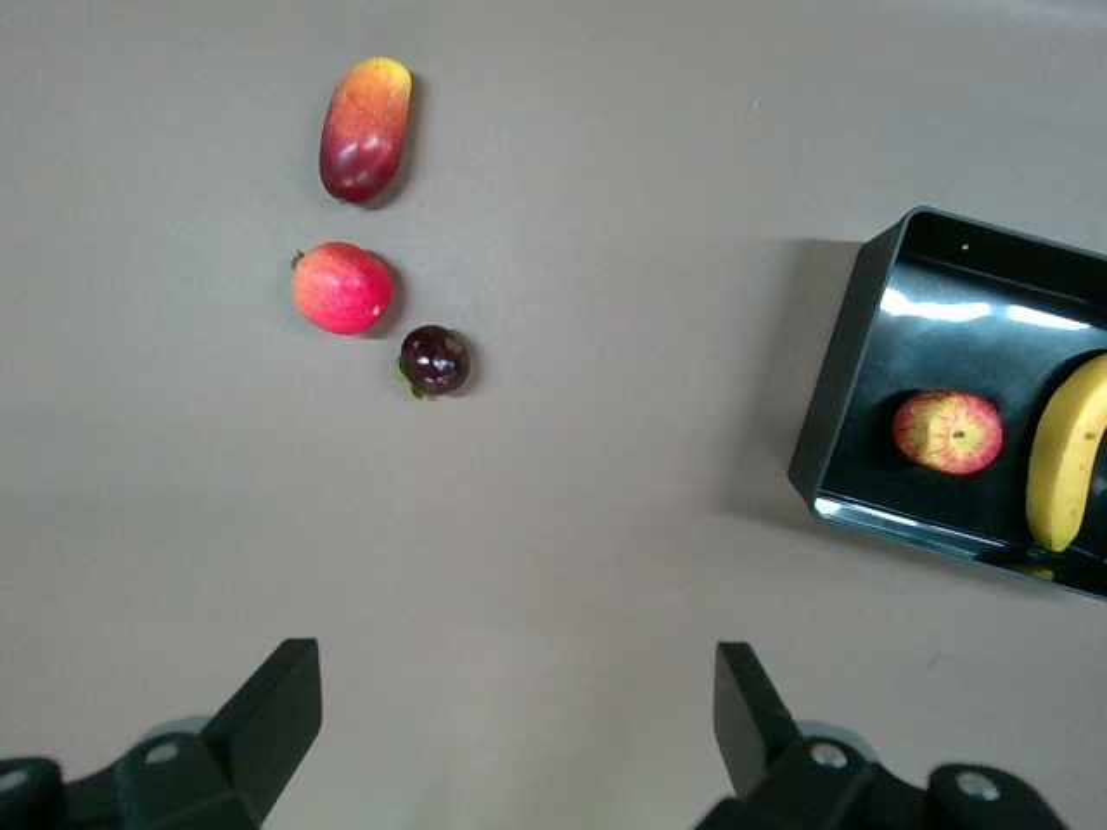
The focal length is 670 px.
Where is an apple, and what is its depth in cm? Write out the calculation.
Position in the image: (948, 429)
Opposite edges: (940, 473), (954, 390)
Span in pixels = sqrt((954 - 940)^2 + (473 - 390)^2) = 84 px
Real span: about 6.8 cm
Depth = focal length * real span / span in pixels = 670 * 6.8 / 84 = 54.2 cm
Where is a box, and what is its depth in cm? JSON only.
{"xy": [839, 407], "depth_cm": 51.3}
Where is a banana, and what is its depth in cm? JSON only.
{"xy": [1068, 453], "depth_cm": 54.6}
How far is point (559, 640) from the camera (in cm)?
64.1
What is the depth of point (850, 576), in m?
0.616
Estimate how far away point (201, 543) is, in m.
0.651
